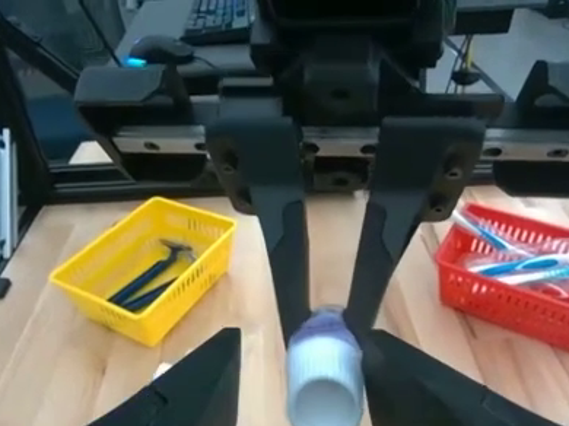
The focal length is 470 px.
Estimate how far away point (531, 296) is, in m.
0.387
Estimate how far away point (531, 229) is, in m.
0.458
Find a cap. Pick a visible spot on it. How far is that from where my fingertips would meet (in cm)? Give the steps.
Where the fingertips would meet: pixel (311, 346), depth ≈ 10.9 cm
Cap: pixel (323, 358), depth ≈ 9.9 cm
Ahead = object depth - fingertip depth = 9.9 - 10.9 = -1.0 cm
Right of the fingertips ≈ 0.2 cm
Down from the fingertips ≈ 0.1 cm
Total distance = sqrt(ahead^2 + right^2 + down^2) = sqrt((-1.0)^2 + 0.2^2 + 0.1^2) = 1.0 cm
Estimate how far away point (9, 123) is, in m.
0.547
